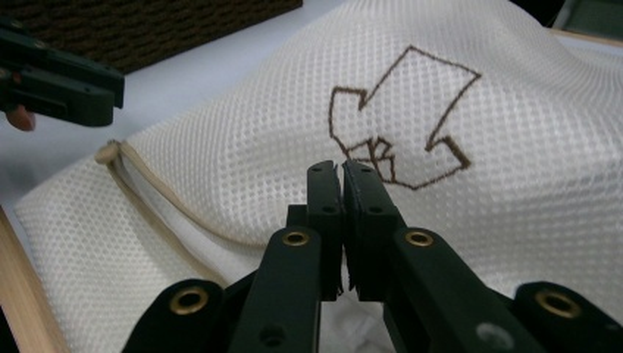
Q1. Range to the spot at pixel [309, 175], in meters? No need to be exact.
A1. 0.10 meters

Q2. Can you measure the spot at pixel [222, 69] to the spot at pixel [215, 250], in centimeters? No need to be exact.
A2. 24 centimeters

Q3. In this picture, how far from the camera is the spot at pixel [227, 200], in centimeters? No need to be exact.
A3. 15 centimeters

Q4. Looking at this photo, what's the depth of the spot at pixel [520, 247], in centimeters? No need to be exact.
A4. 11 centimeters

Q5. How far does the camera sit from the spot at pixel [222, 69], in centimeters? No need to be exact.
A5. 34 centimeters

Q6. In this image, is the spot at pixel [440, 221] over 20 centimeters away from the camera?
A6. no

